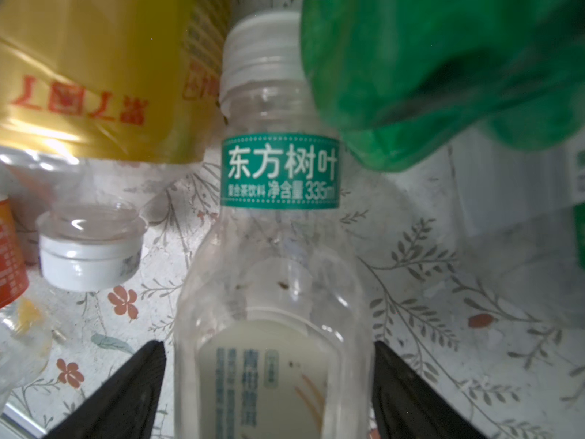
- camera to the yellow-labelled bottle at pixel (79, 76) distance pls
- 4.5 cm or so.
- Estimate how far from the lens point (41, 72) is.
- Roughly 4.2 cm.
- Which of point (149, 379) and point (72, 331) is at the front, depth-wise?
- I'd say point (149, 379).
- What is the distance between point (23, 188) and point (149, 379), measured point to point?
- Approximately 11.6 cm.
